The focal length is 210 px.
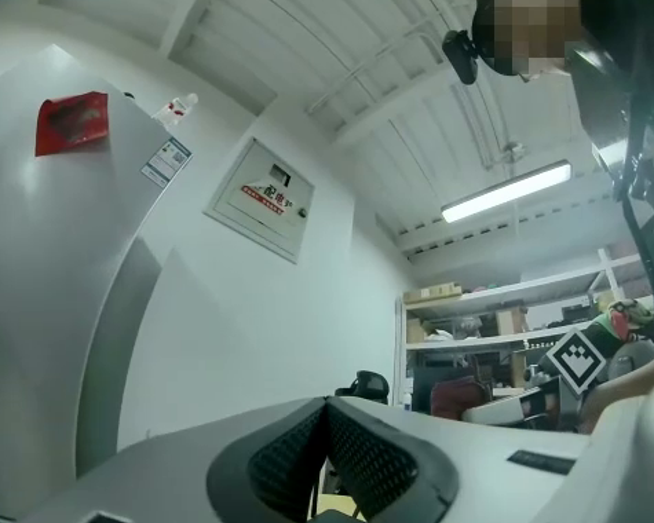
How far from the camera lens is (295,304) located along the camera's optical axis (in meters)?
0.94

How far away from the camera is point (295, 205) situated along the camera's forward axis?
1119 millimetres

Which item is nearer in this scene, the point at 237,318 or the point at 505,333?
the point at 237,318

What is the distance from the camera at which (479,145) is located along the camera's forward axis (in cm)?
150.9

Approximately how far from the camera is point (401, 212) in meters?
2.39

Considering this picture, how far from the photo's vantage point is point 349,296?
5.183 ft

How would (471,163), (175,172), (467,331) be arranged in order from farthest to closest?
(467,331) > (471,163) > (175,172)

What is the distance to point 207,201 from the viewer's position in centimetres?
76.9

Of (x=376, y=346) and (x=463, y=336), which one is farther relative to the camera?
(x=463, y=336)

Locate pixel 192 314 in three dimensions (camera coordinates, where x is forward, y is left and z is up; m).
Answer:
(0.615, 0.456, -0.167)

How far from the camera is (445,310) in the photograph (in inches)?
78.99

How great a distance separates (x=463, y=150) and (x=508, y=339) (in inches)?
66.97

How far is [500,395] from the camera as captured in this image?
112.3 centimetres

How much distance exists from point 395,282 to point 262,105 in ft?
7.14

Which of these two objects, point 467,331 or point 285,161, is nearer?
point 285,161

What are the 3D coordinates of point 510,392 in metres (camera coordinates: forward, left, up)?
(1.071, -1.416, -0.957)

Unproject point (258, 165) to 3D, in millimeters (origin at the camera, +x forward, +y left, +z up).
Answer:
(1006, 346, 492)

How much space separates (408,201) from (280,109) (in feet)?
5.20

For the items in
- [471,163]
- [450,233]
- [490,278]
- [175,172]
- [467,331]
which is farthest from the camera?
[490,278]

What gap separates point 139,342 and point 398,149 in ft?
7.02

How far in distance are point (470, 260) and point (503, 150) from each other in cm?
157.2

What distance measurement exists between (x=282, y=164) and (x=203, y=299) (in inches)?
33.58

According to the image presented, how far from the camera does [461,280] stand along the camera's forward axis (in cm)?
268.4
